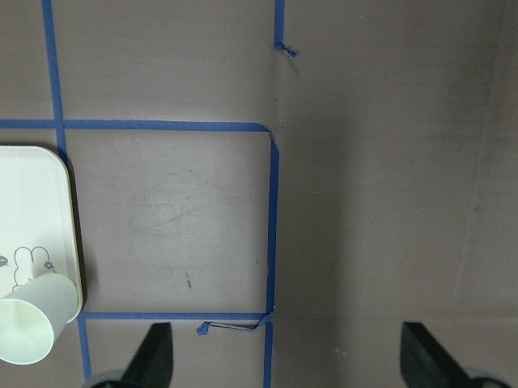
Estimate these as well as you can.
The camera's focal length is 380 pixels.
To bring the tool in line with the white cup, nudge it left.
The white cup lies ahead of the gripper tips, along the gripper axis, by 26.3 centimeters.
